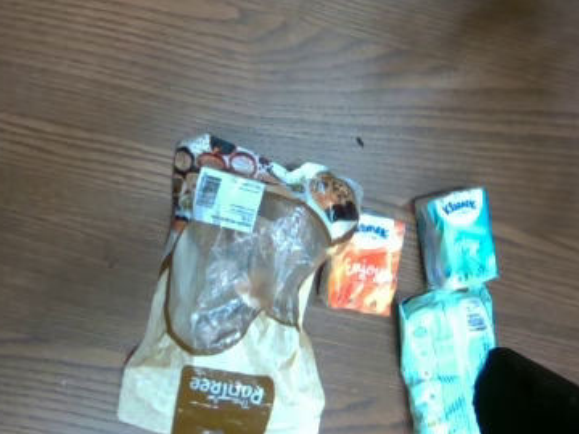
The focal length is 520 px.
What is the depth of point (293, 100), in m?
0.418
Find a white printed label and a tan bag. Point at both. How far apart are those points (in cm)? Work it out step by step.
White printed label: at (227, 198), depth ≈ 37.7 cm
Tan bag: at (219, 378), depth ≈ 37.5 cm
Gap across the image ≈ 12.9 cm
Depth gap = 37.7 - 37.5 = 0.2 cm
Distance = √(gap across the image² + depth gap²) = √(12.9² + 0.2²) = 12.9 cm
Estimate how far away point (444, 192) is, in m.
0.429
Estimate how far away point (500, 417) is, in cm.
8.8
